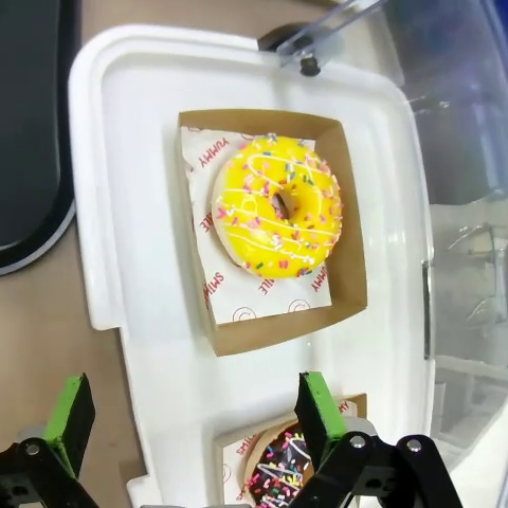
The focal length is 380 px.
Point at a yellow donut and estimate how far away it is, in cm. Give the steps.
Location: (272, 246)
Endpoints: (229, 161), (325, 257)
Apparent size = sqrt((325 - 229)^2 + (257 - 161)^2) = 136 px
Physical size ≈ 8.9 cm
Distance = focal length * physical size / apparent size = 380 * 8.9 / 136 = 24.9 cm
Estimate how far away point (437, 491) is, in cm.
6.8
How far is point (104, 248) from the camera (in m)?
0.198
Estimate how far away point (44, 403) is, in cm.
20.4
